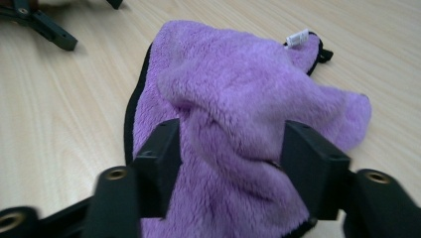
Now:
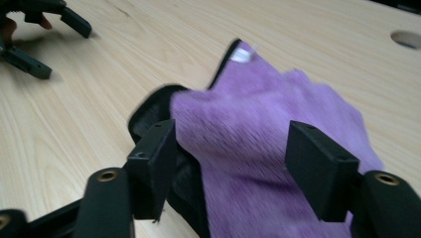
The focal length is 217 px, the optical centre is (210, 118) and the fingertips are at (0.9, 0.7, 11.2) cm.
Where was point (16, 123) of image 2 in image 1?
[35, 97]
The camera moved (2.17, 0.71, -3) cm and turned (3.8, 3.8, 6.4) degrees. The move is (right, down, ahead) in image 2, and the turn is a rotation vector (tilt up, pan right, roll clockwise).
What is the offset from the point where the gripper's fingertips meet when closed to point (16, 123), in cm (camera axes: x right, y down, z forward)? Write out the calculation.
Match in image 1: (35, 97)
Lens distortion: small
With the camera's turn undone = (35, 97) rotated by (-3.8, -3.8, -6.4) degrees = (10, 132)
Disparity in y = 132 - 123 = 9 px, too small to triangulate
Depth ≈ 22.6 cm
Right of the camera ≈ -20.4 cm
Down from the camera ≈ 0.5 cm
Offset = (right, down, depth) - fingertips = (-20.4, 0.5, 22.6) - (0.9, 0.7, 11.2) = (-21.3, -0.2, 11.4) cm
Would the fingertips close on that exact spot? no
